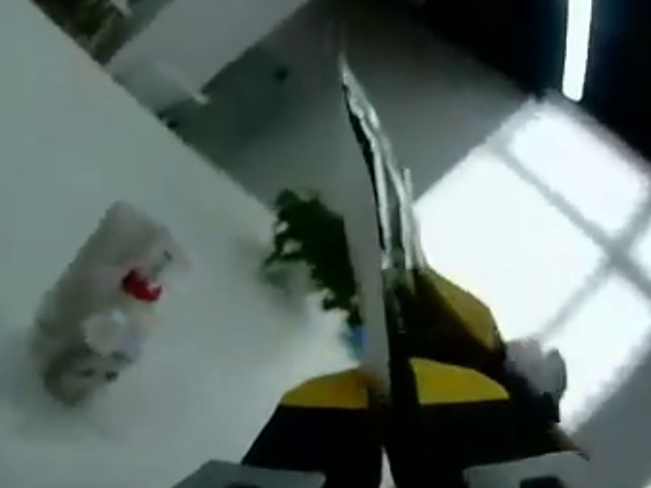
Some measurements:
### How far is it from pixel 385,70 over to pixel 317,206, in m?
About 2.44 meters

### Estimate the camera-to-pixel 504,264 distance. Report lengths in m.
About 2.36 meters

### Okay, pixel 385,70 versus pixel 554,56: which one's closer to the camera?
Pixel 554,56

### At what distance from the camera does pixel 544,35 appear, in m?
About 2.47 meters

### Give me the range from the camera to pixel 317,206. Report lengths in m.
About 1.11 meters

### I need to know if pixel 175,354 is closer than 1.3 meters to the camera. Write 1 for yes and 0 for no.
1

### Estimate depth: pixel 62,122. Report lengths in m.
About 0.61 meters

